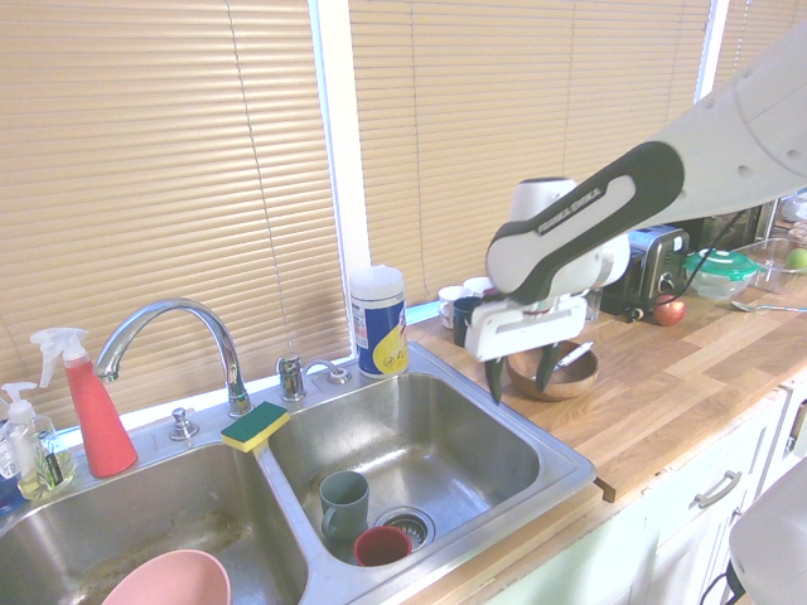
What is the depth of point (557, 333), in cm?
75.9
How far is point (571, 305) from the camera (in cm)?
73.5
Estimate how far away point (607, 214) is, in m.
0.452
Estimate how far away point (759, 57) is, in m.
0.380
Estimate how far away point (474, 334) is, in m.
0.704
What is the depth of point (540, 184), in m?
0.631
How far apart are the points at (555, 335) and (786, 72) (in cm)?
46.4
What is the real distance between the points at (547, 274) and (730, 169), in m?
0.188
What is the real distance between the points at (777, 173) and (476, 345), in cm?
40.8
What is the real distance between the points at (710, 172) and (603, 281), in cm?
21.4
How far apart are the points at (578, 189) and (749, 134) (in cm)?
14.1
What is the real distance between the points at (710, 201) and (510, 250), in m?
0.198
